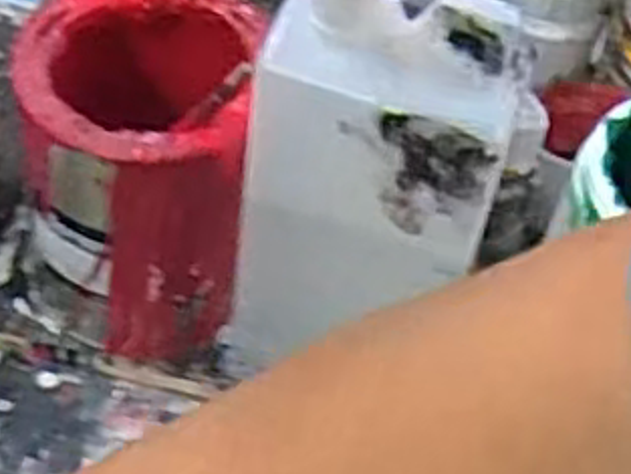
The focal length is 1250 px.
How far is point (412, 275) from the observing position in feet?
1.613

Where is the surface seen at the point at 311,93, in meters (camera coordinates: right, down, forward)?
(-0.001, -0.051, 0.443)

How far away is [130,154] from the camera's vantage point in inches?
18.87

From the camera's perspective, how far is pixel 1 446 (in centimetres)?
56.8

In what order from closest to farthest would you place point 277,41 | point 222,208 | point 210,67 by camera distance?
point 277,41, point 222,208, point 210,67

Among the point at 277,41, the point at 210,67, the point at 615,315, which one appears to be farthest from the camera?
the point at 210,67

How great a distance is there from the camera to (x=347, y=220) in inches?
19.16

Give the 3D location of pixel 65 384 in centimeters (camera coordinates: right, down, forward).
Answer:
(-11.7, 6.8, 59.0)

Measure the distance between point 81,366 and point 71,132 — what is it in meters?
0.149

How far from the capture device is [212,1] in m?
0.540

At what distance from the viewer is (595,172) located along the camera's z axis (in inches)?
19.73

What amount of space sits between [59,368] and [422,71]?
24.7 cm

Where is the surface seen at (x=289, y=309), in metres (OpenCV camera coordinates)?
(-0.011, 0.031, 0.538)

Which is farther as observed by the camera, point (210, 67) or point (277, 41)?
point (210, 67)

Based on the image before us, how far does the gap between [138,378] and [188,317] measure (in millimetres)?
39

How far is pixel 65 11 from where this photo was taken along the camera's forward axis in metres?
0.527

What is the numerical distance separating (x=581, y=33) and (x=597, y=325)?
0.400 m

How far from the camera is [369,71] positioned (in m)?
0.440

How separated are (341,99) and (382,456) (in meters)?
0.175

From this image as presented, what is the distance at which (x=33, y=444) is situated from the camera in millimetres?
569

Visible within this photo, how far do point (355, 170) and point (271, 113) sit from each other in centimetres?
3.8

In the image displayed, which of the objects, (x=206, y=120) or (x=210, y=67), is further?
(x=210, y=67)

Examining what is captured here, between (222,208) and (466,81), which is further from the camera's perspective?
(222,208)
